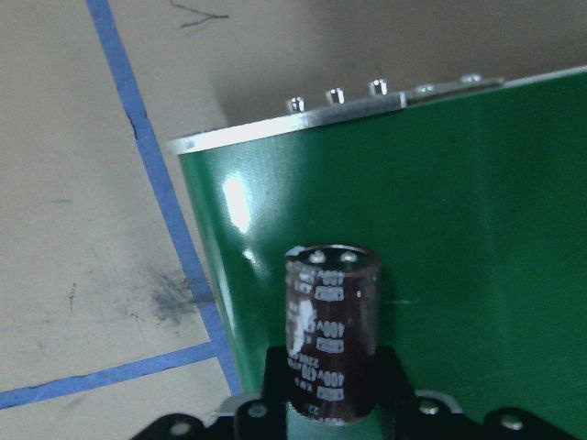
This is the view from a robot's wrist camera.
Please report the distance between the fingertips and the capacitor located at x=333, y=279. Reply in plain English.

The capacitor located at x=333, y=279 lies roughly 53 mm from the fingertips.

